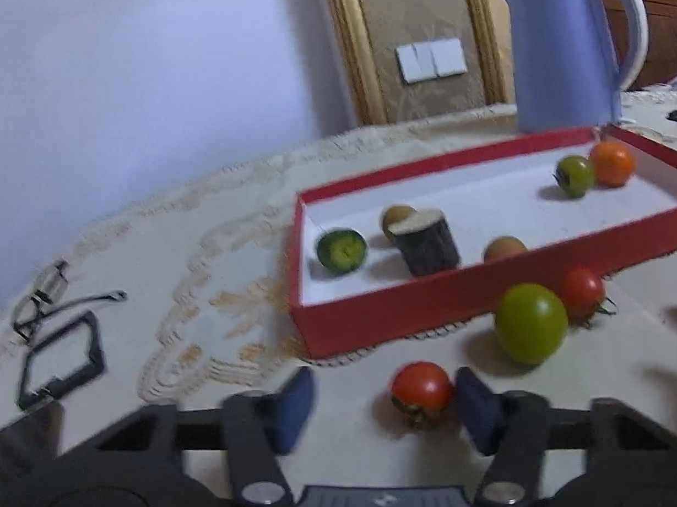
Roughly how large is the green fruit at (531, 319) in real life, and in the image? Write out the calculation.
True size ≈ 3.3 cm
Opposite edges: (512, 358), (547, 289)
Apparent size = √((547 - 512)² + (358 - 289)²) = 77 px
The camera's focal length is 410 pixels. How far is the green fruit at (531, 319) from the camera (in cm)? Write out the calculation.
Depth = focal length · true size / apparent size = 410 · 3.3 / 77 = 17.6 cm
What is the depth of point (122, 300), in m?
0.328
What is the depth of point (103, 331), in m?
0.286
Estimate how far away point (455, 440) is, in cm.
15.1
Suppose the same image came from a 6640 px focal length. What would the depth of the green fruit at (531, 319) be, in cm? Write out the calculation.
Depth = focal length · true size / apparent size = 6640 · 3.3 / 77 = 284.6 cm
